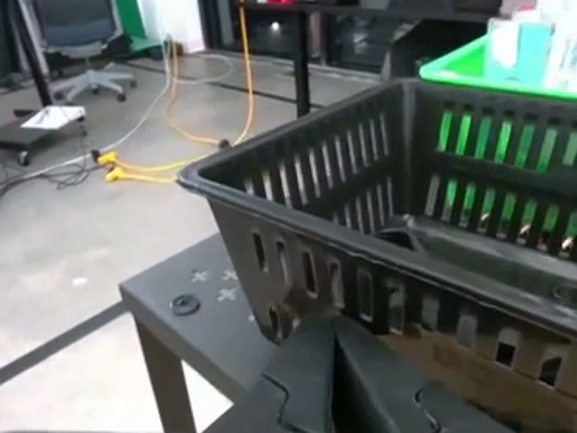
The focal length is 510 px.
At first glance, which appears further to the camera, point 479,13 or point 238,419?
point 479,13

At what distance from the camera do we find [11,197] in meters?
2.589

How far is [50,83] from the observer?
4.011 meters

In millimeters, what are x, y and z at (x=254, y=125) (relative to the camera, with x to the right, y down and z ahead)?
(-223, -584, 3293)

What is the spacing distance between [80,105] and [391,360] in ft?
13.957

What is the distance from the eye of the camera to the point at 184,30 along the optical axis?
490.4cm

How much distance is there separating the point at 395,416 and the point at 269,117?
339.9 centimetres

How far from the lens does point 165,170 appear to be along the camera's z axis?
2764mm

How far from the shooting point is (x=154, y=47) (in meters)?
4.778

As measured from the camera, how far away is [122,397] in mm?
1401

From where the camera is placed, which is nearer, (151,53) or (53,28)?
(53,28)

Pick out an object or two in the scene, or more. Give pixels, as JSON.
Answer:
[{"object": "green tray", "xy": [453, 66]}]

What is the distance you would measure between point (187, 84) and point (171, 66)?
651 millimetres

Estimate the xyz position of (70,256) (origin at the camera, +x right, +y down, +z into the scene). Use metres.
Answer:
(-0.910, 0.166, 2.069)

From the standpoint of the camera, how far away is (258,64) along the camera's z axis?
15.431 ft

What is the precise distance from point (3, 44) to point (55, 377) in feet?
10.616

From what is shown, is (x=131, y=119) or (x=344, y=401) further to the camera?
(x=131, y=119)

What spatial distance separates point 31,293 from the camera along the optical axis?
1.856m
